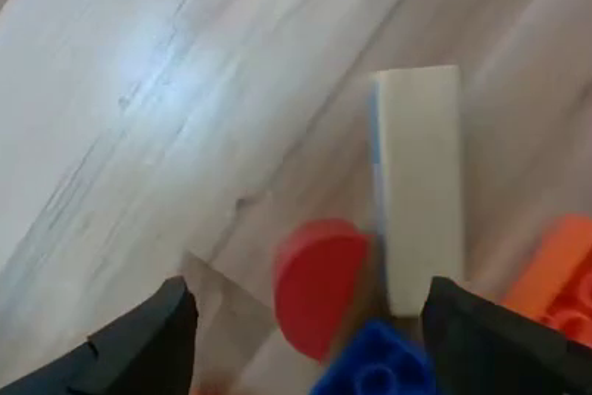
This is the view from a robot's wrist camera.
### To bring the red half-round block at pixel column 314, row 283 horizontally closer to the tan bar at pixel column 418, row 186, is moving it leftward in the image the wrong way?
Yes

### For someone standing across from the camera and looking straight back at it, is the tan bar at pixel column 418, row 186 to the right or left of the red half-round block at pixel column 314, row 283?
Left

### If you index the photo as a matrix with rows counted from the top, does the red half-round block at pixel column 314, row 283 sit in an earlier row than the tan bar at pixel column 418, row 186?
No

